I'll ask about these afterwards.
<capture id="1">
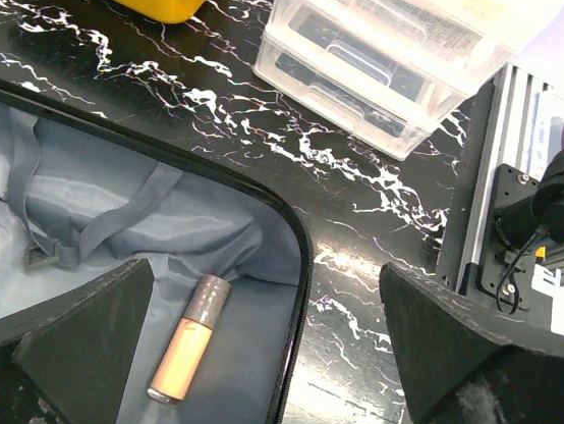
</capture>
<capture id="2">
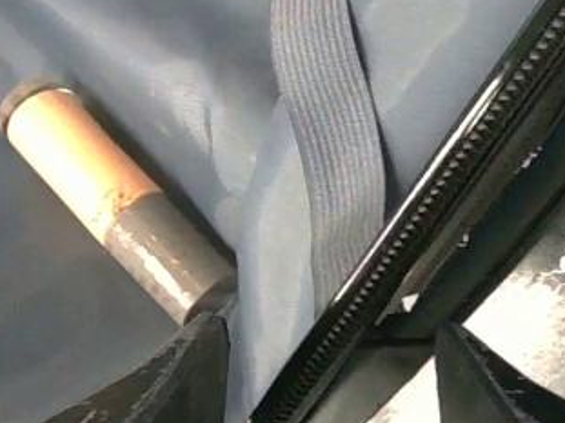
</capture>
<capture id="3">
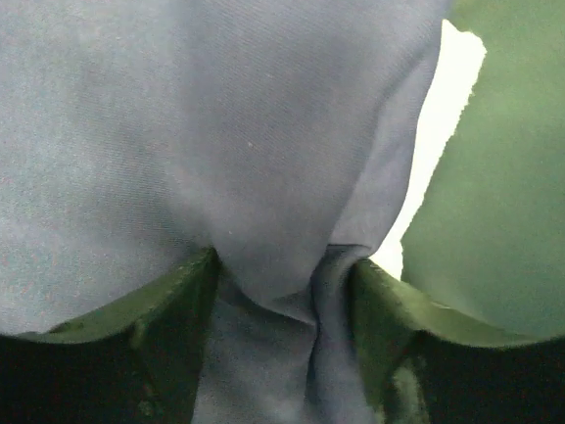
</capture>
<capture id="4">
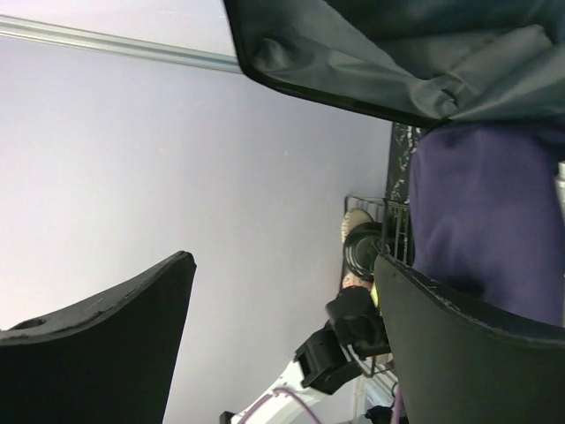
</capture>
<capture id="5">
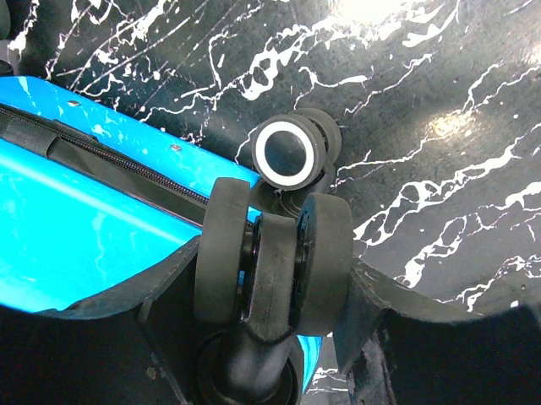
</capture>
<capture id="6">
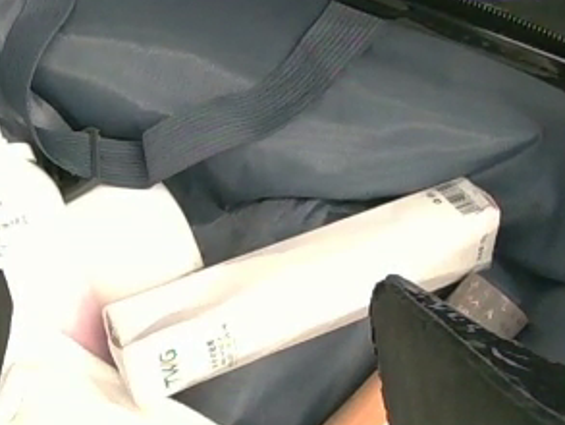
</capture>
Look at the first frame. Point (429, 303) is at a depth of 11 cm.
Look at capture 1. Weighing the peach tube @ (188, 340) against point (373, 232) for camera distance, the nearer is the peach tube @ (188, 340).
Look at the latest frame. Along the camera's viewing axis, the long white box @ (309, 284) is 30 cm out.
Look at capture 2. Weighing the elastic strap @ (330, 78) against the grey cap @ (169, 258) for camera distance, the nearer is the elastic strap.
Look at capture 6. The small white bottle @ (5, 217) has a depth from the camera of 30 cm.
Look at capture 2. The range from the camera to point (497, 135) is 11 cm.
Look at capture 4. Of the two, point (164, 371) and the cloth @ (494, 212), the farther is the cloth @ (494, 212).
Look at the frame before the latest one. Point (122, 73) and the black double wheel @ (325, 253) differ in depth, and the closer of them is the black double wheel @ (325, 253).
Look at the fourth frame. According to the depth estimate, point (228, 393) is 94 cm from the camera.
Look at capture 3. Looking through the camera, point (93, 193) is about 14 cm away.
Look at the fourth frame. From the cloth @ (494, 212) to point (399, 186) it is 42 cm.
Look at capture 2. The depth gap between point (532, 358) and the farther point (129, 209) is 4 cm.
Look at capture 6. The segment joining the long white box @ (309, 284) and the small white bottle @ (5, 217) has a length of 13 cm.
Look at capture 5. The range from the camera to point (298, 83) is 26 cm.
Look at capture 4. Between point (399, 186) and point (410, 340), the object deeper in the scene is point (399, 186).
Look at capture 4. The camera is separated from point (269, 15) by 53 cm.
